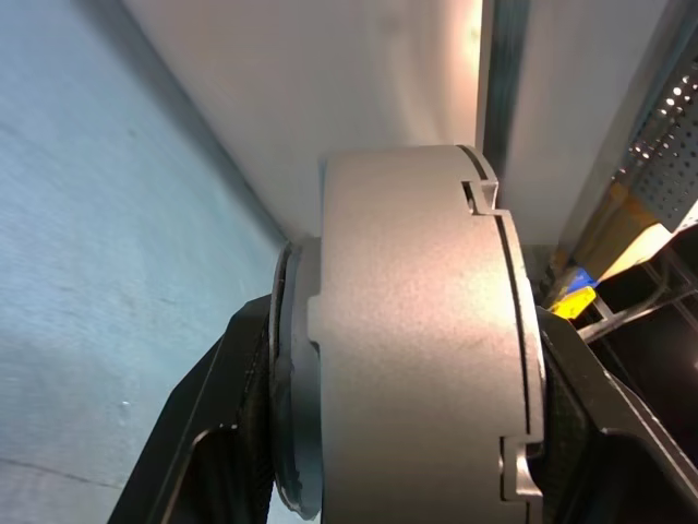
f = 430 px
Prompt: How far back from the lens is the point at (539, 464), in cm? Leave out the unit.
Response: 6.6

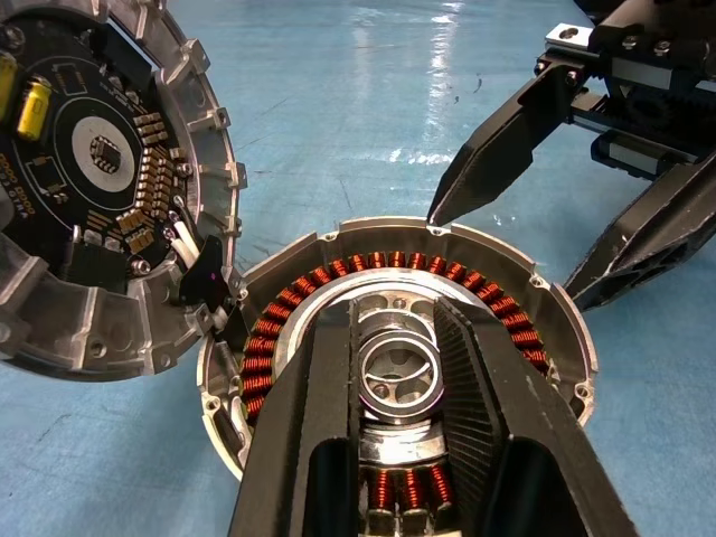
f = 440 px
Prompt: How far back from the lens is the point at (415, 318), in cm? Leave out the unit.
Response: 11.5

